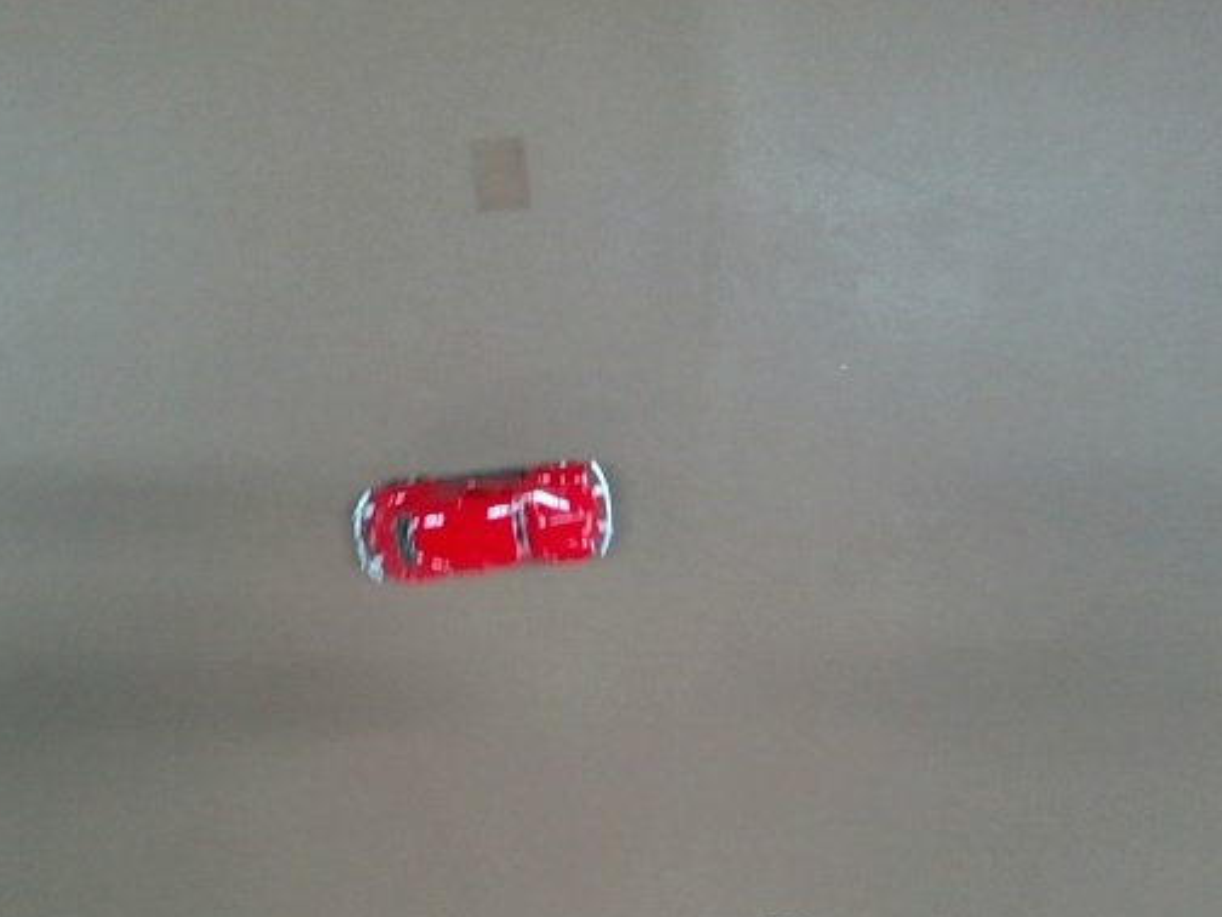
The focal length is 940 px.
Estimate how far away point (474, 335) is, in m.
0.425
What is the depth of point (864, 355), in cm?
43.8
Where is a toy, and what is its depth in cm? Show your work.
Pixel: (486, 522)
Edges: (355, 538), (613, 506)
Apparent span = sqrt((613 - 355)^2 + (538 - 506)^2) = 260 px
True span: about 12.0 cm
Depth = focal length * true span / apparent span = 940 * 12.0 / 260 = 43.4 cm
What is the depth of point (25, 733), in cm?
45.8
